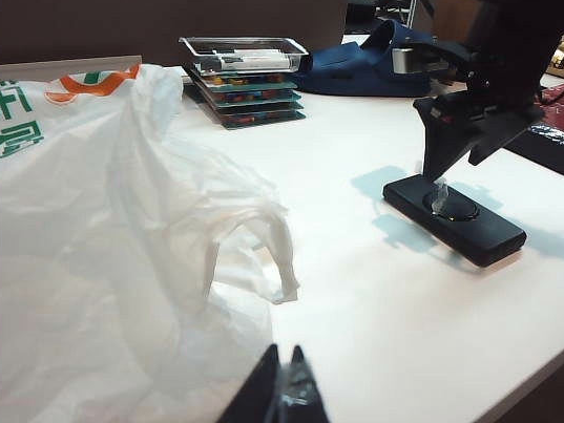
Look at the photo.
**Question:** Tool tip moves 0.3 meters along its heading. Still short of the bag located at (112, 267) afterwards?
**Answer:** nope

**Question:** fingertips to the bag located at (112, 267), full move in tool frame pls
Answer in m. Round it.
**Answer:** Shift 0.11 meters left, 0.09 meters down and 0.13 meters forward.

